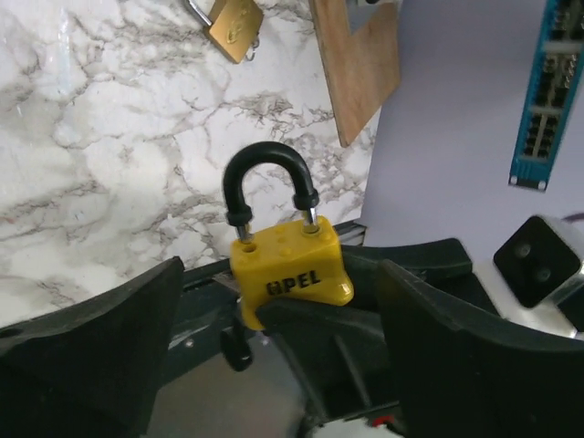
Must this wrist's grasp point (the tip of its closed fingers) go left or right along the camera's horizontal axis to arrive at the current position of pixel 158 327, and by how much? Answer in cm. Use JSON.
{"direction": "left", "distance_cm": 4.1}

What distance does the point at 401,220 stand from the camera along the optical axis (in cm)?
77.8

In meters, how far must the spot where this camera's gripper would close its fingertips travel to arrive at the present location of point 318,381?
0.060

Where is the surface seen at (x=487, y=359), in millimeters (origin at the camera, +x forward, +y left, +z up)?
(67, -37, -26)

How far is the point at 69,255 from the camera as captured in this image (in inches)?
12.46

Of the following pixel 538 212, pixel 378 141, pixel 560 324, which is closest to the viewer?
pixel 560 324

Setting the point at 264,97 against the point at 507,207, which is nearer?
the point at 264,97

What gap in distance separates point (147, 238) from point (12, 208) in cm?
12.5

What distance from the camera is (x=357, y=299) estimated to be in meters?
0.200

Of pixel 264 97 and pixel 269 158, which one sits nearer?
pixel 269 158

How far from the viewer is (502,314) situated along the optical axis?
0.611 ft

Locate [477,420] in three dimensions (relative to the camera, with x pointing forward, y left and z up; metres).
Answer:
(0.073, -0.038, -0.040)

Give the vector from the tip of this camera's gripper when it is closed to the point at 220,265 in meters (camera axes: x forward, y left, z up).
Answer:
(0.331, 0.093, -0.038)

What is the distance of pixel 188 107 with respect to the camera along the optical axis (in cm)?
37.0

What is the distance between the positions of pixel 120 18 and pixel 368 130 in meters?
0.509

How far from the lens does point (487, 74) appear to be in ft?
2.083

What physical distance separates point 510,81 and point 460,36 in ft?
0.409

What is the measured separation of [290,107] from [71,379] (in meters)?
0.472

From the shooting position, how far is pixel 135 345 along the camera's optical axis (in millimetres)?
105

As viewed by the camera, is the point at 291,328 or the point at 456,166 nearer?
the point at 291,328

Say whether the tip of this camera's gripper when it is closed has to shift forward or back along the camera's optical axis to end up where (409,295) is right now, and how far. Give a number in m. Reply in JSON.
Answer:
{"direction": "back", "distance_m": 0.039}

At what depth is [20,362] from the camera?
0.060 meters

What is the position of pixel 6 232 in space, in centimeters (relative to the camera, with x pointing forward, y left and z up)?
(27.4, 22.3, -0.7)

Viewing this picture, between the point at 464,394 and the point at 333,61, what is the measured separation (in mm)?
535

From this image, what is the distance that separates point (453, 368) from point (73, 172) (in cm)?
32.2

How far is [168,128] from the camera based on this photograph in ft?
1.177

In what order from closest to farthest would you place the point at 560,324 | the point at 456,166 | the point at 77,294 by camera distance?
the point at 560,324, the point at 77,294, the point at 456,166
